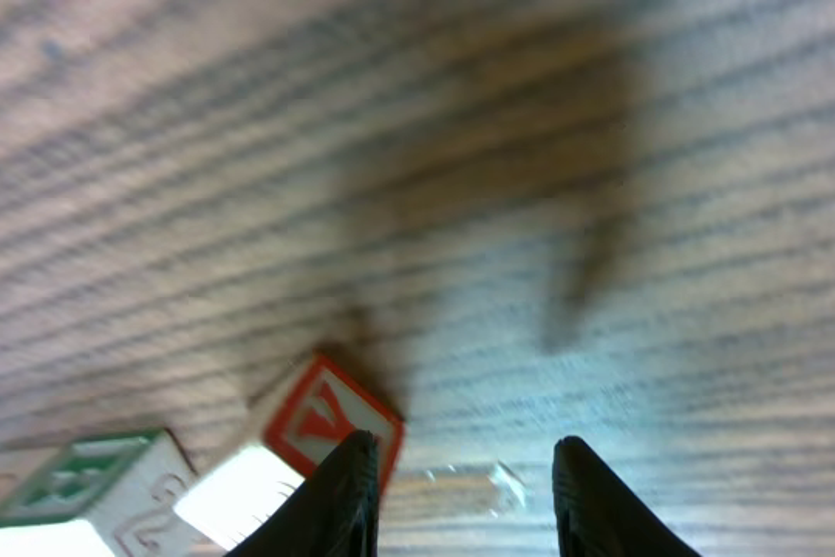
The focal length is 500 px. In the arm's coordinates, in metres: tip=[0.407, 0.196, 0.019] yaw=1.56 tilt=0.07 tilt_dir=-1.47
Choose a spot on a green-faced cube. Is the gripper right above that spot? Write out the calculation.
Green-faced cube: pixel (85, 495)
Where the gripper would land: (488, 384)
Error right in the picture ≈ -0.092 m
Error up in the picture ≈ -0.023 m
Picture right, in the arm's axes = (cos(yaw), sin(yaw)) = (cos(1.56), sin(1.56)) = (0.011, 1.000)
Picture up, in the arm's axes = (-sin(yaw), cos(yaw)) = (-1.000, 0.011)
Move = error right * picture right + error up * picture up = -0.092 * (0.011, 1.000) + (-0.023) * (-1.000, 0.011) = (0.022, -0.092) m
New position = tip + move = (0.407, 0.196) + (0.022, -0.092) = (0.429, 0.104) m
Distance to move = sqrt(0.022^2 + (-0.092)^2) = 0.095 m
Lined up (within 0.02 m)? 0.095 >= 0.02, so no
